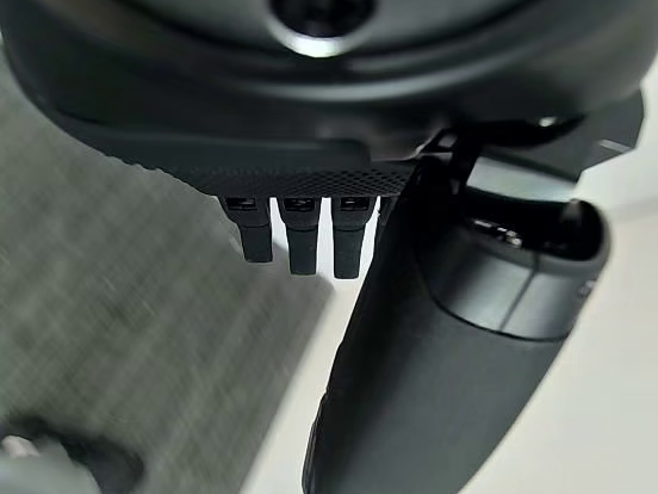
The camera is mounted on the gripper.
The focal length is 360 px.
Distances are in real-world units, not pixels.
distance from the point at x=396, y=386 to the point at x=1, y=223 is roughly 61cm
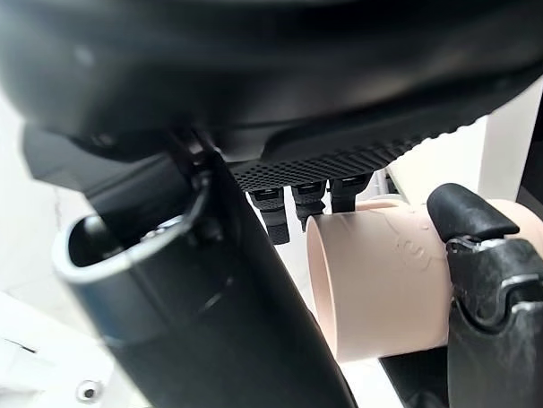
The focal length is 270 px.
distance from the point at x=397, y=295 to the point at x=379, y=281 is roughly 1cm
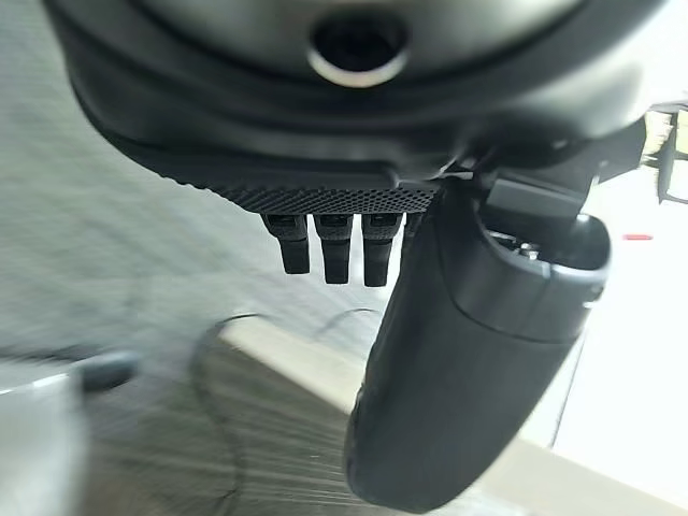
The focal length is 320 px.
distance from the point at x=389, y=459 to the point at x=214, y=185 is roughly 8cm
